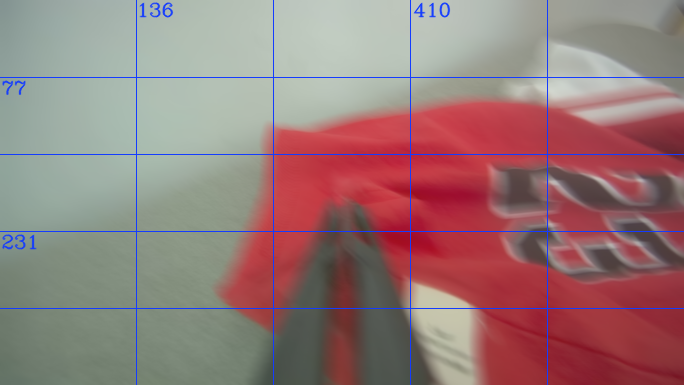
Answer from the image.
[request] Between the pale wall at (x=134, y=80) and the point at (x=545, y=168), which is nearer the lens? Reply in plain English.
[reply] Of the pale wall at (x=134, y=80) and the point at (x=545, y=168), the one nearer the lens is the point at (x=545, y=168).
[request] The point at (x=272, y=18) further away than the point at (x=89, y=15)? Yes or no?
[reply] yes
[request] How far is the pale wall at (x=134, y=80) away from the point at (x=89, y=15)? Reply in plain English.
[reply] The straight-line distance between the pale wall at (x=134, y=80) and the point at (x=89, y=15) is 6.5 centimetres.
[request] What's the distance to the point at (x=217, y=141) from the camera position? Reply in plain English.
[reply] Measured from the camera, the point at (x=217, y=141) is 36.0 centimetres away.
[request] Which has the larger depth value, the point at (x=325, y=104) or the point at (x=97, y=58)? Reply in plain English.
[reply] Out of the point at (x=325, y=104) and the point at (x=97, y=58), the one further from the camera is the point at (x=325, y=104).
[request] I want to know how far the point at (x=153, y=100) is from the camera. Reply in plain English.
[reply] The z-distance from the camera to the point at (x=153, y=100) is 29.2 centimetres.
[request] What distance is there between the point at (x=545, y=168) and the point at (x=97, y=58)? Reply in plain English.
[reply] The point at (x=545, y=168) and the point at (x=97, y=58) sit about 39.7 centimetres from each other.
